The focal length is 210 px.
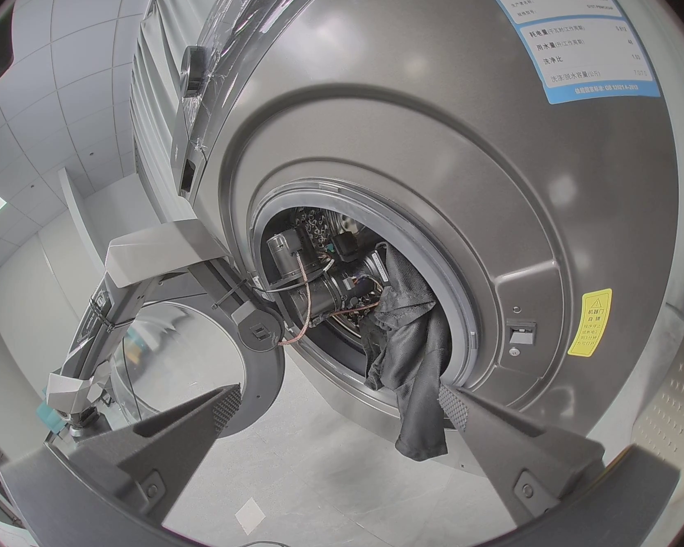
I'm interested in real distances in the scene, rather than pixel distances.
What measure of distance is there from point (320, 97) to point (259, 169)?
113 millimetres

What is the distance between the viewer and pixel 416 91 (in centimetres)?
8.5

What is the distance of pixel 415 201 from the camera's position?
131mm

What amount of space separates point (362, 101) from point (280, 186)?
0.115m

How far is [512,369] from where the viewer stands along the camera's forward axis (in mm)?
143

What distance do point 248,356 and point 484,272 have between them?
1.359 feet

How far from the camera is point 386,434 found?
1.501 feet

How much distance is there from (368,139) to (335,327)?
35.8 centimetres

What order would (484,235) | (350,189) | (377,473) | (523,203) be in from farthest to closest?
(377,473) → (350,189) → (484,235) → (523,203)

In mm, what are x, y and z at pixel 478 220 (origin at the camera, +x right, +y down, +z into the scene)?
(80, -32, 111)

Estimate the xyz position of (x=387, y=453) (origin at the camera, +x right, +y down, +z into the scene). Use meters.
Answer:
(0.127, 0.479, 0.455)

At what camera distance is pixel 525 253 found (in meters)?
0.100

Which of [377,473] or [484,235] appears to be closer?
[484,235]

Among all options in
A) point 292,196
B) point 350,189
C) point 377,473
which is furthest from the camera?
point 377,473

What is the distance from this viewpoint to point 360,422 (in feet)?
1.736

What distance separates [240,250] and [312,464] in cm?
63.4

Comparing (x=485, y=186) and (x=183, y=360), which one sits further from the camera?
(x=183, y=360)

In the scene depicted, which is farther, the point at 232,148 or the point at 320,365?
the point at 320,365

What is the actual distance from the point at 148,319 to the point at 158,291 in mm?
67

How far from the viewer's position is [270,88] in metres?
0.126

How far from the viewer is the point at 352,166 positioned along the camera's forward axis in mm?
142

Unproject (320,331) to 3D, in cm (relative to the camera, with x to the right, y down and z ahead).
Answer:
(-4.2, 11.4, 41.0)

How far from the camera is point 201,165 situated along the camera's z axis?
0.250 m
